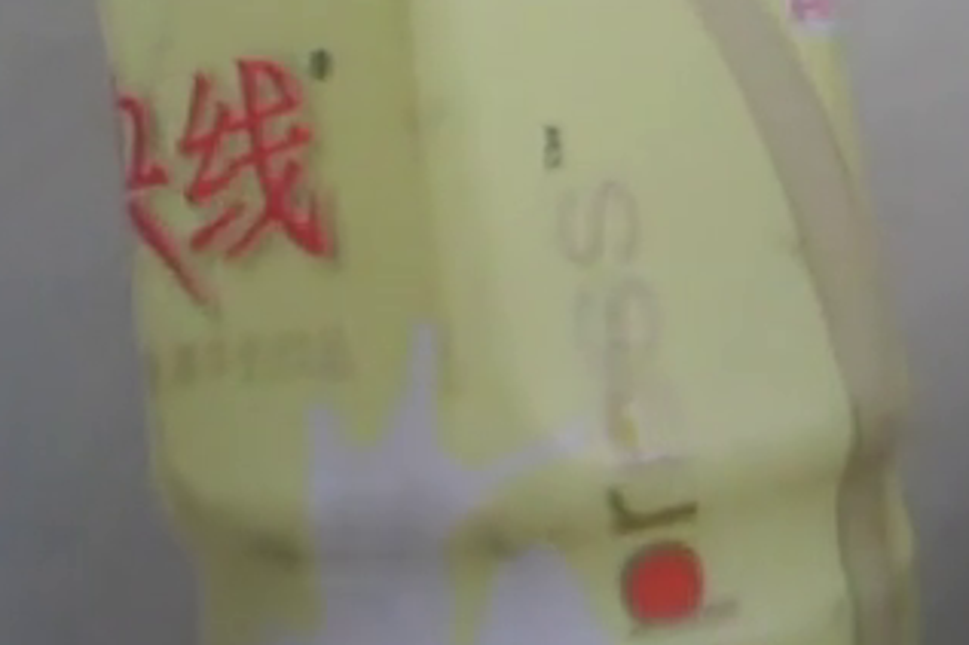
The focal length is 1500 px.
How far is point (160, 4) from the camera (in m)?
0.115
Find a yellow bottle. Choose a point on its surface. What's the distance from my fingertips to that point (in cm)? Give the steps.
Where the fingertips would meet: at (488, 509), depth: about 12.0 cm
Yellow bottle: at (518, 337), depth: about 10.2 cm
Forward = object depth - fingertip depth = 10.2 - 12.0 = -1.8 cm
Right of the fingertips: about 0.2 cm
Down from the fingertips: about -1.6 cm
Total distance = sqrt(forward^2 + right^2 + down^2) = sqrt((-1.8)^2 + 0.2^2 + (-1.6)^2) = 2.4 cm
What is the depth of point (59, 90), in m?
0.174
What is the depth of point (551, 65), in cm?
10.3
